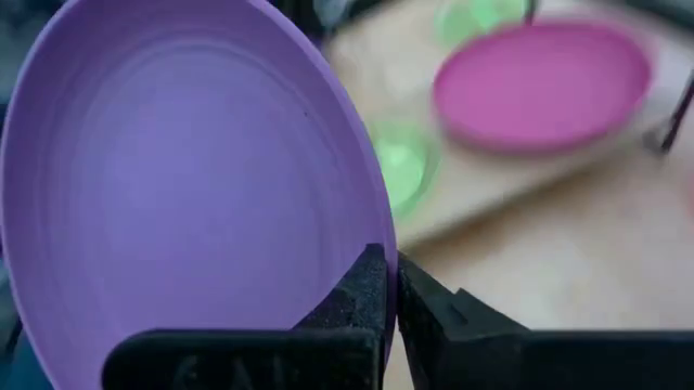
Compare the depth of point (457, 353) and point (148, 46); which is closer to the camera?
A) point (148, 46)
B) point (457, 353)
B
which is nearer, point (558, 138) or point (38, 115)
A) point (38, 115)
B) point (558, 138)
A
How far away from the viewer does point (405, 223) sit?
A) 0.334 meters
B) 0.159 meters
A
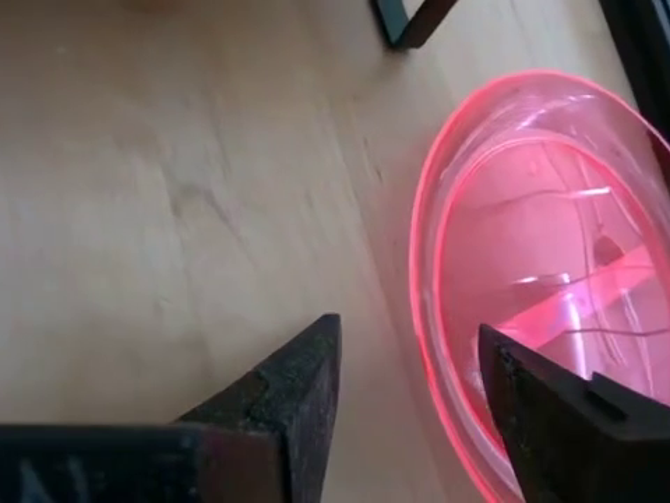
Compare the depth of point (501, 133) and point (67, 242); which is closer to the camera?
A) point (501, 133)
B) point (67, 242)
B
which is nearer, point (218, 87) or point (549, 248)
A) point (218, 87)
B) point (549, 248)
A
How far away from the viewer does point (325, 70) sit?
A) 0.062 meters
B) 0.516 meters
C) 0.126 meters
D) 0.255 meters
C
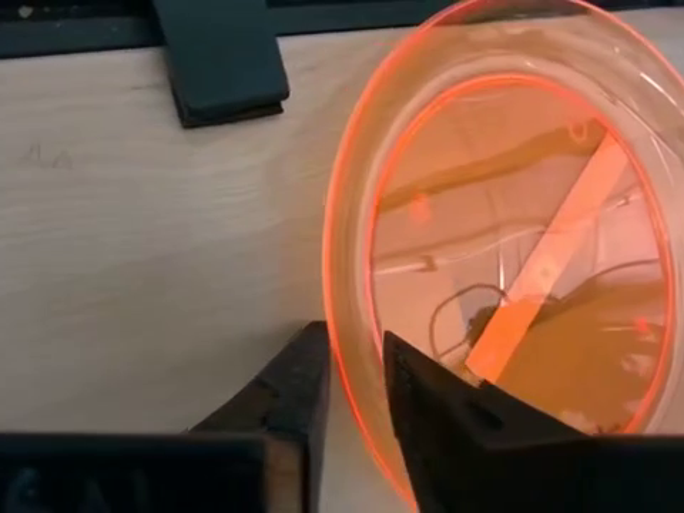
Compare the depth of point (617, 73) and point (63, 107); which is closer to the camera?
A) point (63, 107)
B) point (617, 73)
A
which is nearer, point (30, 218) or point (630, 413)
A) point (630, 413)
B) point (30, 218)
B
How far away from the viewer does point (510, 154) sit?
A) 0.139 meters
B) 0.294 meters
A
